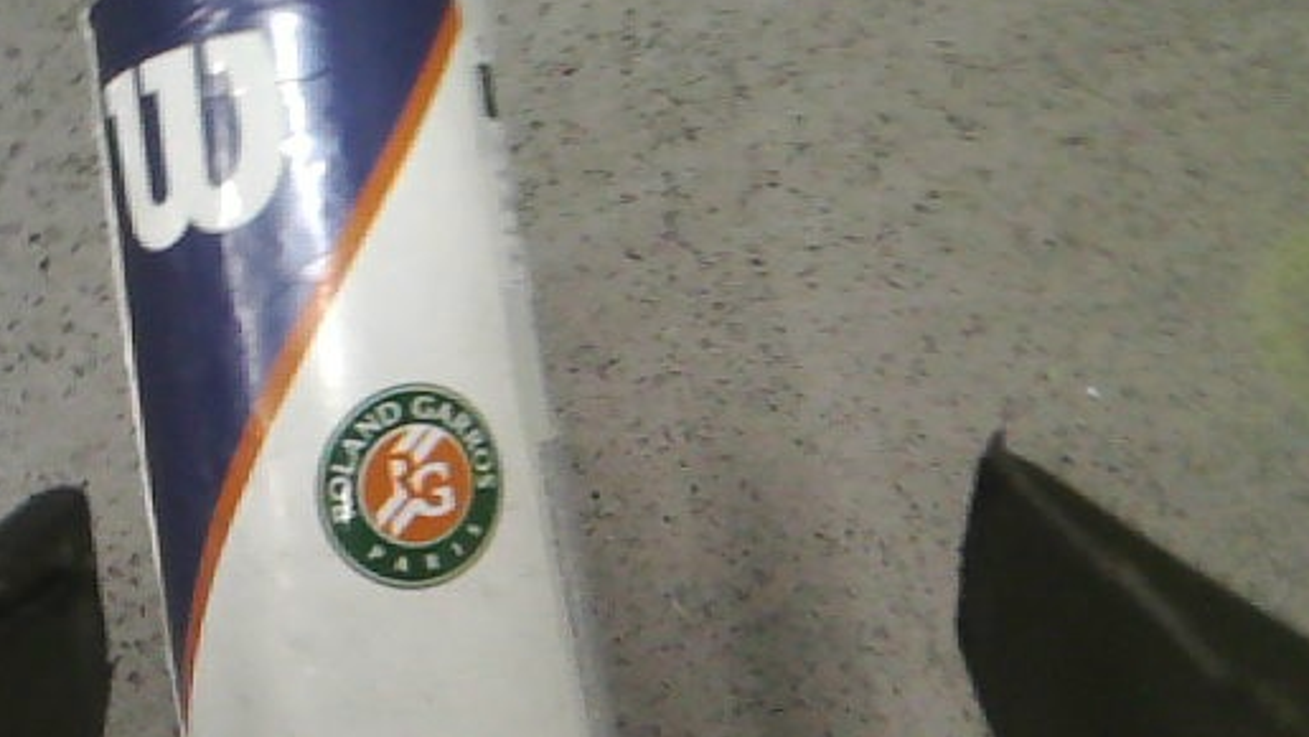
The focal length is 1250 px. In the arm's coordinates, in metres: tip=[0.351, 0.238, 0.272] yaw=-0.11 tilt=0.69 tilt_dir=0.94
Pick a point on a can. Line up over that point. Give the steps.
Can: at (385, 689)
Spot straight below the gripper: (347, 547)
Error right in the image ≈ 0.007 m
Error up in the image ≈ -0.020 m
Image right, in the arm's axes = (cos(yaw), sin(yaw)) = (cos(-0.11), sin(-0.11)) = (0.994, -0.110)
Image up, in the arm's axes = (-sin(yaw), cos(yaw)) = (0.110, 0.994)
Move = error right · image right + error up · image up = 0.007 · (0.994, -0.110) + (-0.020) · (0.110, 0.994) = (0.005, -0.021) m
New position = tip + move = (0.351, 0.238) + (0.005, -0.021) = (0.356, 0.217) m
Distance to move = √(0.005² + (-0.021)²) = 0.022 m
Lined up before moving (within 0.02 m)? 0.022 ≥ 0.02, so no
